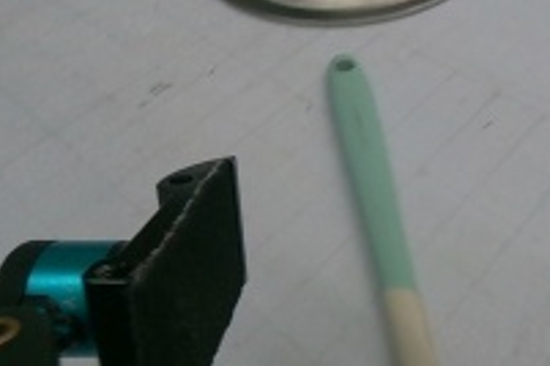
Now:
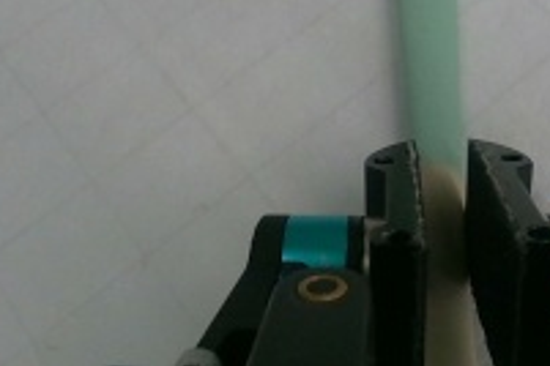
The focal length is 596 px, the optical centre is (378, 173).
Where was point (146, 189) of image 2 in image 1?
hidden
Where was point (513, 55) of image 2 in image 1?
[430, 216]
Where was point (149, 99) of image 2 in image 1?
hidden
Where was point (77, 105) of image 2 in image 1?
hidden
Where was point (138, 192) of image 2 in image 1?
hidden
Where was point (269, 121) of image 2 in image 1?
[276, 282]
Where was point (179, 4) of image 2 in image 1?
hidden
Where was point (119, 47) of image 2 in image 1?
hidden
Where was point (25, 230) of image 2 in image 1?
out of view
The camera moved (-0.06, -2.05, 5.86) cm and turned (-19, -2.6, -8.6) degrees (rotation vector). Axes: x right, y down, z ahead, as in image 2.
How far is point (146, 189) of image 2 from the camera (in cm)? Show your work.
Match in image 1: hidden, so can't triangulate
Estimated depth ≈ 11.3 cm
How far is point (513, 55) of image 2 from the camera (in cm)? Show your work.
Match in image 1: (430, 216)
Lens distortion: small
With the camera's turn undone = (430, 216) rotated by (19, 2.6, 8.6) degrees = (467, 25)
Shift in x = 467 − 513 = -46 px
Pixels from centre = 467 − 378 = 89 px
Depth = (focal length × move right − pixels from centre × move ahead) / shift = (596 × (-0.06) − 89 × 5.86) / (-46) = (-35.76 − 521.54) / (-46) = -557.3 / (-46) = 12.1 cm
